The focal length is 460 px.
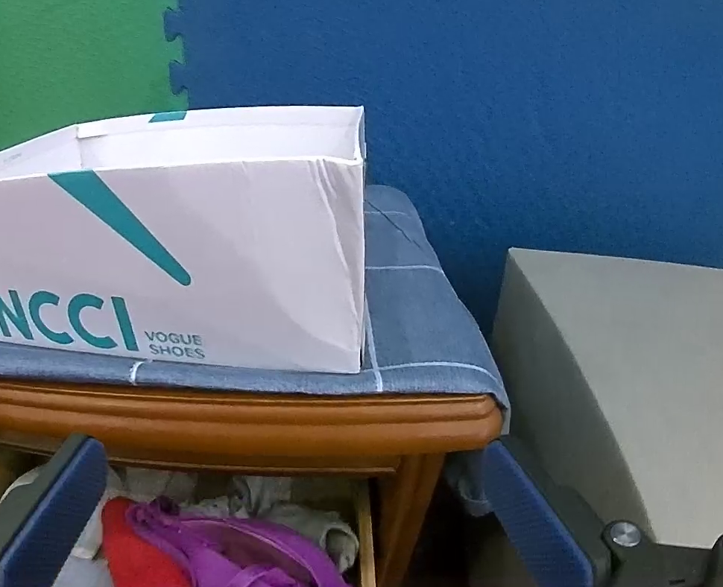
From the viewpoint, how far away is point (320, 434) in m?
0.23

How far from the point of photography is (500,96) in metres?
0.53

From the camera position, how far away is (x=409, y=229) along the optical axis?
439 mm

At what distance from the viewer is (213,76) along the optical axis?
530 mm

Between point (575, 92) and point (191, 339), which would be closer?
point (191, 339)

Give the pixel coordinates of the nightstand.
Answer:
(182, 419)

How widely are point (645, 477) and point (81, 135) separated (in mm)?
560

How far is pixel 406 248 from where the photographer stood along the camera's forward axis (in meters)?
0.40

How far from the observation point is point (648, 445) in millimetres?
242

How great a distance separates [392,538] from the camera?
333 mm

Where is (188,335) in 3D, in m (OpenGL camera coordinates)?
(-0.092, -0.023, -0.233)

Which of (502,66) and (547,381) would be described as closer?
(547,381)

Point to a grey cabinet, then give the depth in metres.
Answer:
(666, 404), 0.275 metres

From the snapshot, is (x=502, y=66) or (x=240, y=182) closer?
(x=240, y=182)

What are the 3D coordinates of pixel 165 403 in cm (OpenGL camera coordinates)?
(-10.2, -5.9, -22.1)

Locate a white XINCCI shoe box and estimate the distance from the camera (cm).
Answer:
[167,270], 21.2 cm

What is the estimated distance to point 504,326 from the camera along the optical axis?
1.624ft

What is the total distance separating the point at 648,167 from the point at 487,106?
0.864ft

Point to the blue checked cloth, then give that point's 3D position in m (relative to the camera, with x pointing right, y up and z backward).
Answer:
(413,329), at (0.033, -0.023, -0.287)

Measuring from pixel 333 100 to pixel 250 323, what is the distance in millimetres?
410

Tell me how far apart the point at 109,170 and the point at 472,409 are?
0.22m
